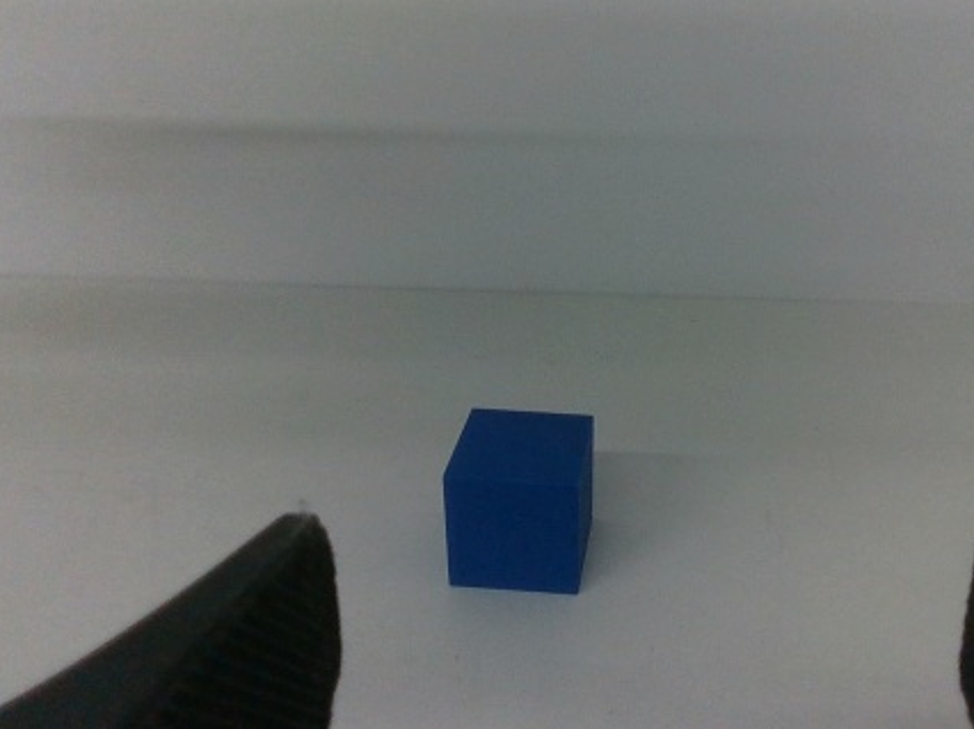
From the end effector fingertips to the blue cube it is 0.262 m.
